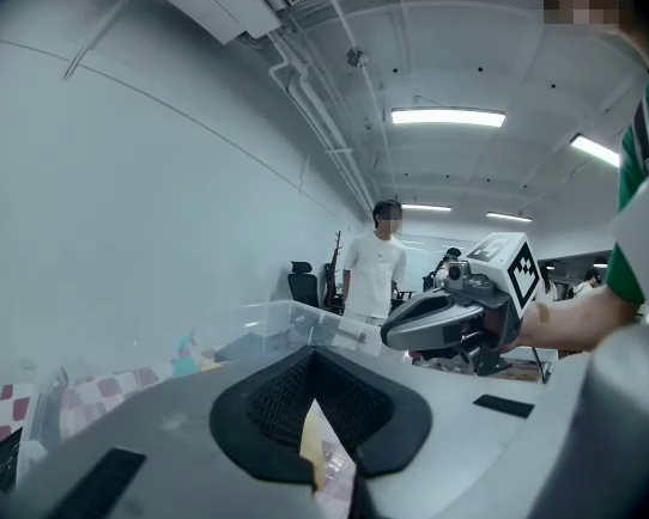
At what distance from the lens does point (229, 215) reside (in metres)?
1.494

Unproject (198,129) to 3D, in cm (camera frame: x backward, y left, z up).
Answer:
(-104.3, 97.1, 103.1)

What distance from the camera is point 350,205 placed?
4.404 meters

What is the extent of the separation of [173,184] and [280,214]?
50.39 inches

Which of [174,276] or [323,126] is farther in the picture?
[323,126]

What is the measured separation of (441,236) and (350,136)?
3.850m

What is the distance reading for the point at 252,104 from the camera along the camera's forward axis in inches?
56.50

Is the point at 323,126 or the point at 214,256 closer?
the point at 214,256

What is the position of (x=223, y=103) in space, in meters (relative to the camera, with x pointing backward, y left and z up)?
(-1.157, 0.866, 1.394)

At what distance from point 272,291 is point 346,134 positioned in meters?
2.925

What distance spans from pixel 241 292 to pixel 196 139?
1.467 metres

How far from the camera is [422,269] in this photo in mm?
5029

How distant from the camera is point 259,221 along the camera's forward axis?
6.052 feet

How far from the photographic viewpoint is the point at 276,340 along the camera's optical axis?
1.873ft

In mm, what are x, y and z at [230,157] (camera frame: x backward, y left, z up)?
(-1381, 836, 933)

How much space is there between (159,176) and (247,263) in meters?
1.123

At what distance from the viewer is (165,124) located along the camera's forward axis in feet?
2.655

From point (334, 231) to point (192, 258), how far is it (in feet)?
9.320

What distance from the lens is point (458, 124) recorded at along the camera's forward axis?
2213mm

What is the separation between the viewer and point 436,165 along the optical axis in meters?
3.629

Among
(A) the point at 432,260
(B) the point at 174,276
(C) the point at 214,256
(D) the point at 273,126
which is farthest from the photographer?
(A) the point at 432,260

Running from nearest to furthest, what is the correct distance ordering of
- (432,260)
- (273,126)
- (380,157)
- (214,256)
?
1. (214,256)
2. (273,126)
3. (380,157)
4. (432,260)

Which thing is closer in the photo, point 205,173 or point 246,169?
point 205,173
